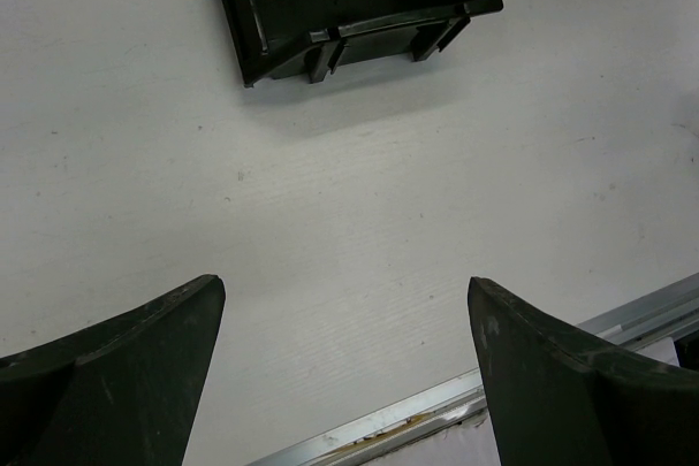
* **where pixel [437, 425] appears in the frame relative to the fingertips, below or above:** below
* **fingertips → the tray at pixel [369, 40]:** 222mm
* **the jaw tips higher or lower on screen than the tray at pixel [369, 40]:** lower
